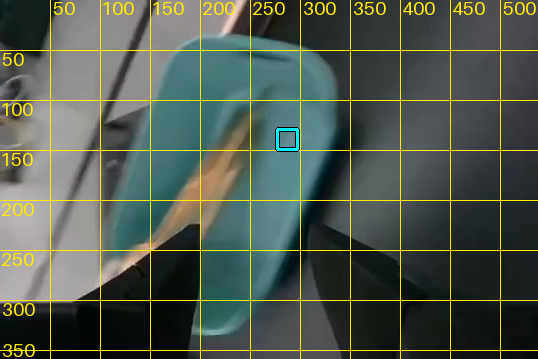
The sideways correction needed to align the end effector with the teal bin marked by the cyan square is 44 millimetres right.
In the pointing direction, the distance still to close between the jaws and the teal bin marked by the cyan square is 186 millimetres.
